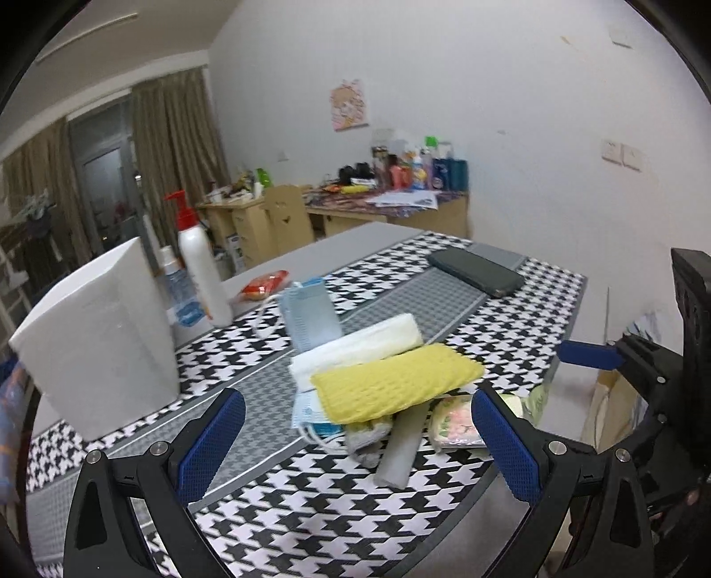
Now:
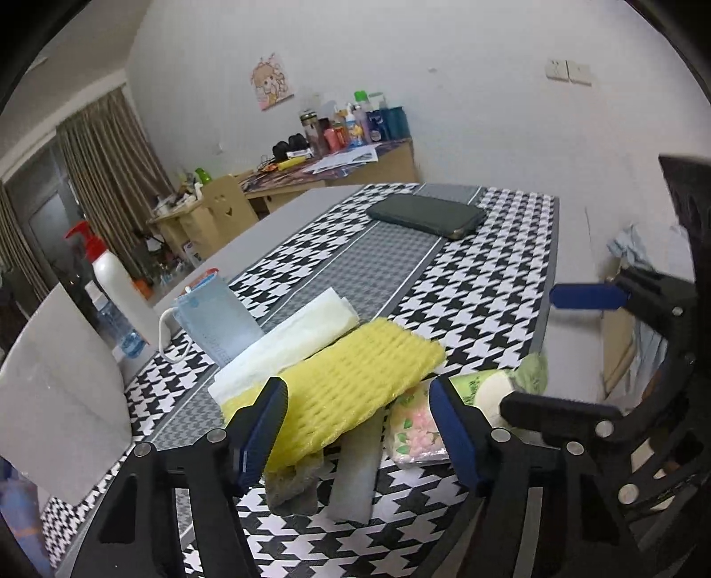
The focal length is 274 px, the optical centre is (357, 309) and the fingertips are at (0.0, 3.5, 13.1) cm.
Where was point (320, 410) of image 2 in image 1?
[390, 393]
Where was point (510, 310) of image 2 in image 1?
[529, 359]
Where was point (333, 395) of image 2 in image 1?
[401, 386]
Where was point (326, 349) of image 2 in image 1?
[397, 356]
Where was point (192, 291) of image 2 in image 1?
[302, 287]
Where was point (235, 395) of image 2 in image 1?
[314, 375]
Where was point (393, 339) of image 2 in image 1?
[450, 358]
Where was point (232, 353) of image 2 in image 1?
[314, 343]
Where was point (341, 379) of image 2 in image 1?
[407, 377]
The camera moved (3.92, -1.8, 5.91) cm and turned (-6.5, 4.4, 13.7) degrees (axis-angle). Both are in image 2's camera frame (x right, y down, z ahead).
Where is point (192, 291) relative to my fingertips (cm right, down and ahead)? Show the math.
Same point in image 1: (302, 287)
Lens distortion: too large to triangulate
Depth ≈ 15.2 cm
Right of the camera ≈ -10.5 cm
Down from the camera ≈ -1.2 cm
Offset = (right, down, depth) - fingertips = (-10.5, -1.2, 15.2) - (0.0, 3.5, 13.1) = (-10.5, -4.7, 2.1) cm
Between the fingers? no
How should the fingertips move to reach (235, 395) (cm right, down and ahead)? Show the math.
Same point in image 1: (314, 375)
Lens distortion: too large to triangulate
Depth ≈ 16.5 cm
Right of the camera ≈ -8.2 cm
Down from the camera ≈ 5.7 cm
Offset = (right, down, depth) - fingertips = (-8.2, 5.7, 16.5) - (0.0, 3.5, 13.1) = (-8.2, 2.2, 3.4) cm
Between the fingers? no
